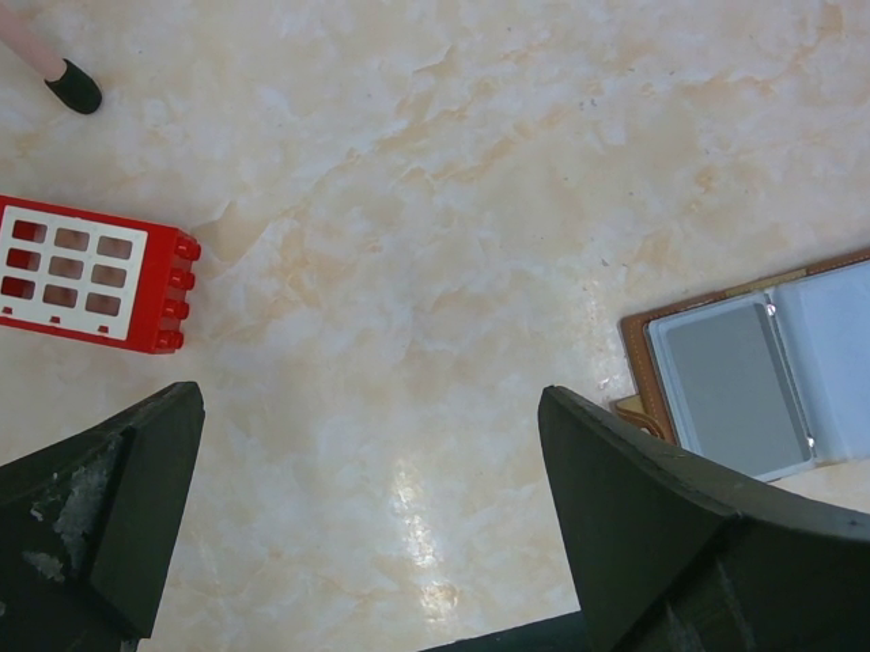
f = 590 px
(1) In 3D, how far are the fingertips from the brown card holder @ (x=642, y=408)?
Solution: 220 millimeters
